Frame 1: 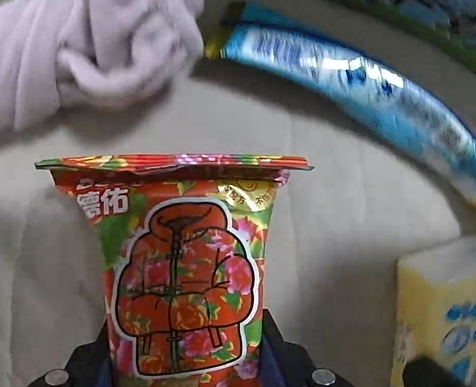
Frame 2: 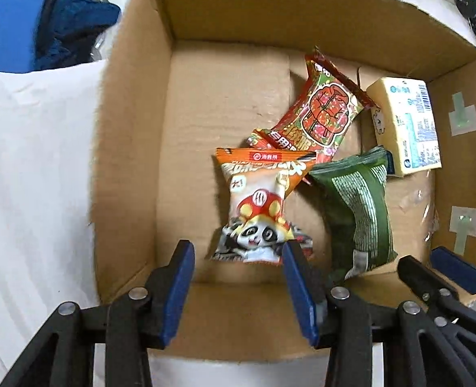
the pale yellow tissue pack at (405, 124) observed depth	178 millimeters
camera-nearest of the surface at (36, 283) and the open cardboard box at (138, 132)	the open cardboard box at (138, 132)
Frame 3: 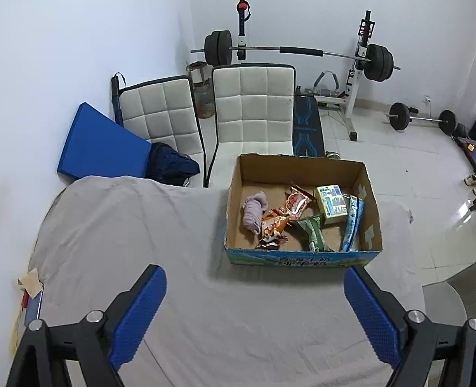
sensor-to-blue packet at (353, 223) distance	491 millimeters
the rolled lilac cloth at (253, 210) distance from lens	543 millimeters
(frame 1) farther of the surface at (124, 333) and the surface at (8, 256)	the surface at (8, 256)
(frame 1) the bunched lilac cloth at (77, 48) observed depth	96 millimeters
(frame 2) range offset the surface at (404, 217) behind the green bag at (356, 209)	45 millimeters
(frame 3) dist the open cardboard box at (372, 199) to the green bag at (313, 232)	159 millimeters
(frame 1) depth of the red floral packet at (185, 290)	83 millimeters
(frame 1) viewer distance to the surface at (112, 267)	80 millimeters
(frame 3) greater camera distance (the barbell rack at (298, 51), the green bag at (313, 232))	the barbell rack
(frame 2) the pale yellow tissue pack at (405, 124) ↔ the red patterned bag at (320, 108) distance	81 millimeters
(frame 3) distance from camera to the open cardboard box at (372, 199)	478 millimeters
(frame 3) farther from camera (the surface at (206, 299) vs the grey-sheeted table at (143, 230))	the grey-sheeted table at (143, 230)
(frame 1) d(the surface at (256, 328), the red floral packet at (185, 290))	25 millimeters
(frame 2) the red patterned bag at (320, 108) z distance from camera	192 millimeters
